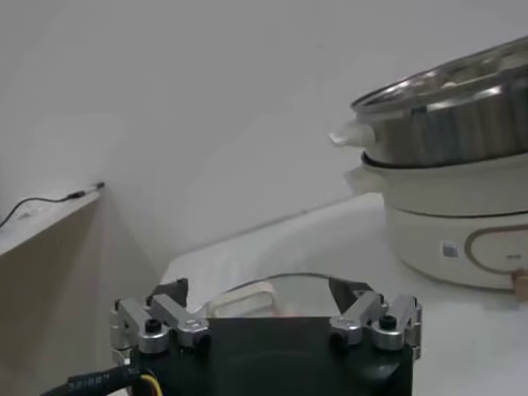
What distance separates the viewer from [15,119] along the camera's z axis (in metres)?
0.725

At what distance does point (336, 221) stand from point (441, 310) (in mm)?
337

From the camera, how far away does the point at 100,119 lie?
732 millimetres

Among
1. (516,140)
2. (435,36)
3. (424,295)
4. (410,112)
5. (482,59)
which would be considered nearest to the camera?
(516,140)

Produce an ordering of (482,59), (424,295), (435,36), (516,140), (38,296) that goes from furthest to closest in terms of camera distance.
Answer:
(38,296), (435,36), (482,59), (424,295), (516,140)

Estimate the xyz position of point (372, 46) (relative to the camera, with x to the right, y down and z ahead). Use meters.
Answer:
(0.214, -0.299, 0.715)

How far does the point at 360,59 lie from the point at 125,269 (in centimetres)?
69.6

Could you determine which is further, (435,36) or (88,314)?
(88,314)

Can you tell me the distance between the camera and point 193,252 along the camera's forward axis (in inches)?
31.46

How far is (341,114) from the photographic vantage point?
2.457 ft

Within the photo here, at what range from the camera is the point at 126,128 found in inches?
29.09

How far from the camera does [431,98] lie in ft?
1.075

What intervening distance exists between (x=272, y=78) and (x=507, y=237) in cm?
52.0

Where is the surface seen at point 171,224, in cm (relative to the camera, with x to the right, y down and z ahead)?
(-21.3, 6.0, 79.7)

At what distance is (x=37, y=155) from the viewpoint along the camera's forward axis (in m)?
0.746

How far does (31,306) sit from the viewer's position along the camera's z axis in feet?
2.750

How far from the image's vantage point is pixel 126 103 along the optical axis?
2.385 feet

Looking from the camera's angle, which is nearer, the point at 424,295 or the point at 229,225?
the point at 424,295

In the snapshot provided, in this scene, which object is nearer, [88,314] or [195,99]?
[195,99]

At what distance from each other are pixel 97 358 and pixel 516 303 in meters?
0.913

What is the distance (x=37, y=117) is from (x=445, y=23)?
856mm

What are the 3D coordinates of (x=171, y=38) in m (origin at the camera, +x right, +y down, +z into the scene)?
(-0.187, -0.320, 0.699)

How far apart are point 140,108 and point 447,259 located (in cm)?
62.6
